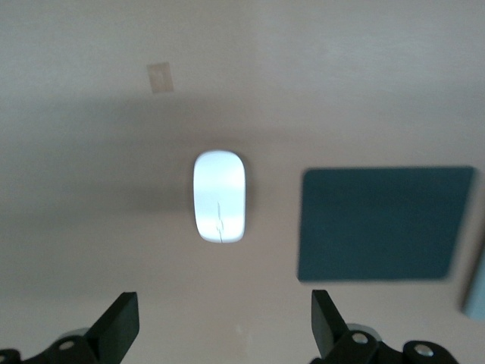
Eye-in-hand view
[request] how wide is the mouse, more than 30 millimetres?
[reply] Yes.
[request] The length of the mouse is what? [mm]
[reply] 114 millimetres.
